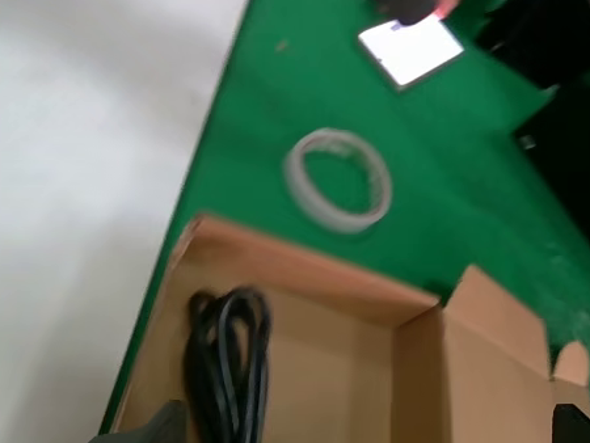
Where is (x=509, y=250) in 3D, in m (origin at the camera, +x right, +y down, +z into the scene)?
(0.216, 0.030, 0.502)

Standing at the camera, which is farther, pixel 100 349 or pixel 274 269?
pixel 274 269

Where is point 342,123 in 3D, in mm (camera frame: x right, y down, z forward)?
(45, -90, 469)

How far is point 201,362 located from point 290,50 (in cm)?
30.6

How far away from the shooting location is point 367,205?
0.436 metres

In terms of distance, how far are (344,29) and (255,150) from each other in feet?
0.710

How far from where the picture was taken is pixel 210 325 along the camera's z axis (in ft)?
1.014

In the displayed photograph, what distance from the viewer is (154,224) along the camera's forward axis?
1.105 feet

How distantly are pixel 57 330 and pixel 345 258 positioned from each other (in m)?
0.202

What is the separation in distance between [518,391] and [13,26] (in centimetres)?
44.7

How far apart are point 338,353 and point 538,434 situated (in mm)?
178

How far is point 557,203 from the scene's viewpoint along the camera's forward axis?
0.589 metres

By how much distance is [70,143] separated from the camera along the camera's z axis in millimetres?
334

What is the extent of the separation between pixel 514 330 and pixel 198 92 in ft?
1.045

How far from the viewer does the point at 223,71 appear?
0.426 m

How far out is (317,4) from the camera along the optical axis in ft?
1.753

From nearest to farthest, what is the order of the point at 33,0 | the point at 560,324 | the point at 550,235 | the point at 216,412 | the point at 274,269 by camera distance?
the point at 216,412, the point at 274,269, the point at 33,0, the point at 560,324, the point at 550,235

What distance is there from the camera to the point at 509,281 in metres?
0.481

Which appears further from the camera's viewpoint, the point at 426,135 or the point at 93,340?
the point at 426,135

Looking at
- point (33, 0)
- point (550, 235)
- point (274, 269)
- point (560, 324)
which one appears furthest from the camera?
point (550, 235)

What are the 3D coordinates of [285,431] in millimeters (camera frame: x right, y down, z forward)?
(-5, 126, 315)

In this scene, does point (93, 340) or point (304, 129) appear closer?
point (93, 340)

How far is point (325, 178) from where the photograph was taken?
42.6 centimetres
